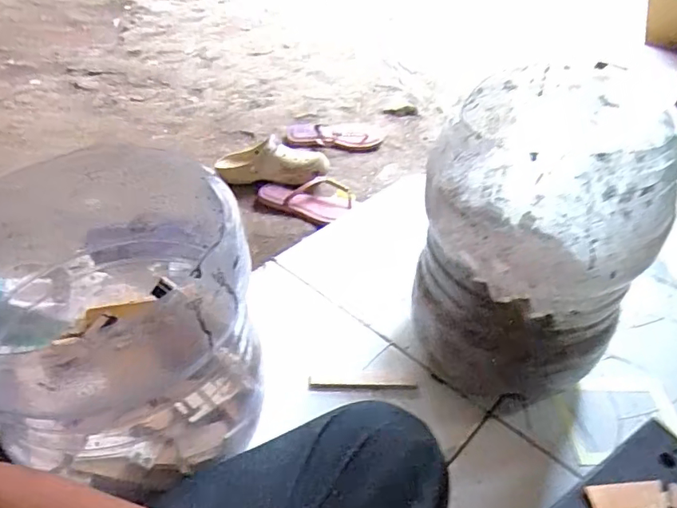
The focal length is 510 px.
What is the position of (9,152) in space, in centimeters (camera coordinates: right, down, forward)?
(-78.8, -24.3, 124.8)

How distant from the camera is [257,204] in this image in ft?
3.417

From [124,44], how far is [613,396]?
1.877m

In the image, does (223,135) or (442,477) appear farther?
(223,135)

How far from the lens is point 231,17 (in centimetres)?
187.2

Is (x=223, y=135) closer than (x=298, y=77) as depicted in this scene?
Yes

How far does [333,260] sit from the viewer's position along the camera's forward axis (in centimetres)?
89.6

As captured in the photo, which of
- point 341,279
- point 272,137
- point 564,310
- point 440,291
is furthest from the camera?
point 272,137

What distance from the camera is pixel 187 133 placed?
1.276 metres

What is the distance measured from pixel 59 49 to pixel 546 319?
1601 millimetres

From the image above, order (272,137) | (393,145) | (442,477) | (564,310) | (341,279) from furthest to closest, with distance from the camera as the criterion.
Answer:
(393,145) > (272,137) > (341,279) > (564,310) > (442,477)

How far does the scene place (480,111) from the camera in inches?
22.86

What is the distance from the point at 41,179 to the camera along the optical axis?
1.224 metres

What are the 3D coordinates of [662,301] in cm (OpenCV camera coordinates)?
(48.2, 7.1, 74.0)

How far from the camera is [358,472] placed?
41.2 centimetres

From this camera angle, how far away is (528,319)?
498 millimetres

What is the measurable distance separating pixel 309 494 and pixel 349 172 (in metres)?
0.832

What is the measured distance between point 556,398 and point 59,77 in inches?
63.28

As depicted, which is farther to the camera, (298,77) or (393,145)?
(298,77)

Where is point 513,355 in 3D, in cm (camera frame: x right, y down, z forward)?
(18.7, 10.8, 53.5)

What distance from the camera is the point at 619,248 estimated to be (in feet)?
1.387

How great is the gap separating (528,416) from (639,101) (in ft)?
3.653

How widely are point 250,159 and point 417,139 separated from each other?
1.335 feet
